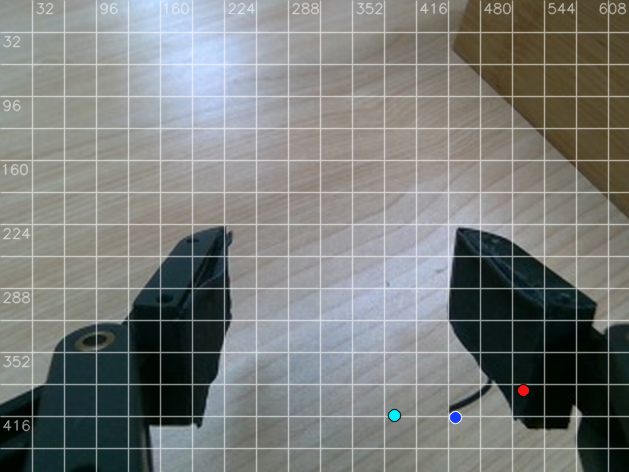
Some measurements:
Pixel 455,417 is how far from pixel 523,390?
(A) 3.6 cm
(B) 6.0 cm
(B)

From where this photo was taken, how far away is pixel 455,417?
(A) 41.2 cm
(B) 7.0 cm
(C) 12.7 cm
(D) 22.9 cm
(C)

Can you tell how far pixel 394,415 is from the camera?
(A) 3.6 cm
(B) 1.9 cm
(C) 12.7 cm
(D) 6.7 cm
(C)

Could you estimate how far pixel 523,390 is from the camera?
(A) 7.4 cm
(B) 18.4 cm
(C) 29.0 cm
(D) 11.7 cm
(A)

